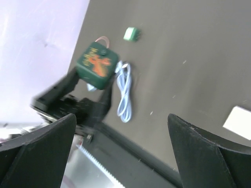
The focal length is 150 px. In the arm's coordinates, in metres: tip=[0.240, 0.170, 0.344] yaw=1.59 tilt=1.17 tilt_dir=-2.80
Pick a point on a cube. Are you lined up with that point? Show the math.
Cube: pixel (97, 65)
Spot straight below the gripper: (195, 122)
Gap right in the picture: about -0.083 m
Gap up in the picture: about 0.085 m
Picture right, in the arm's axes = (cos(yaw), sin(yaw)) = (cos(1.59), sin(1.59)) = (-0.019, 1.000)
Picture up, in the arm's axes = (-sin(yaw), cos(yaw)) = (-1.000, -0.019)
Move = gap right * picture right + gap up * picture up = -0.083 * (-0.019, 1.000) + 0.085 * (-1.000, -0.019) = (-0.083, -0.085) m
Goal = tip + move = (0.240, 0.170) + (-0.083, -0.085) = (0.157, 0.085) m
Length of the move = sqrt((-0.083)^2 + (-0.085)^2) = 0.119 m
Lined up (within 0.02 m)? 0.119 >= 0.02, so no
